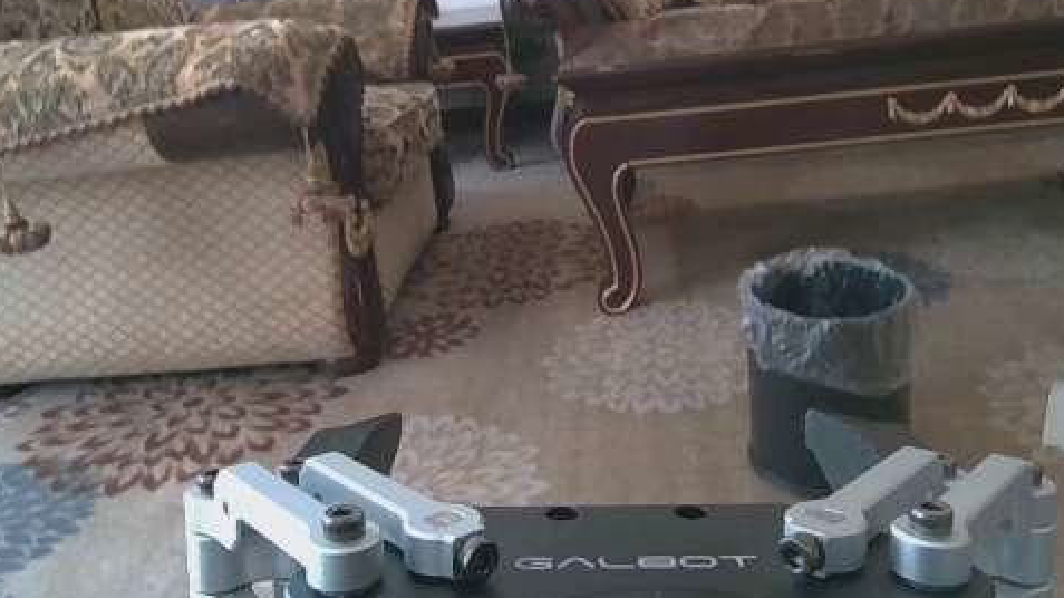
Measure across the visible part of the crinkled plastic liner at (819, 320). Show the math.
Actual span ~ 20.6 cm
Edge pixels: (743, 314), (910, 328)
Span in pixels = sqrt((910 - 743)**2 + (328 - 314)**2) = 168 px
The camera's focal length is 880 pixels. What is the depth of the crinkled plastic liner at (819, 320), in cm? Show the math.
Depth = focal length * actual span / span in pixels = 880 * 20.6 / 168 = 107.9 cm
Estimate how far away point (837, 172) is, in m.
2.556
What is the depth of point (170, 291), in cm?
158.5
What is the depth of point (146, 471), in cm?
141.0
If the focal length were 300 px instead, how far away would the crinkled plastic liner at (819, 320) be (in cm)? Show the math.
Depth = focal length * actual span / span in pixels = 300 * 20.6 / 168 = 36.8 cm
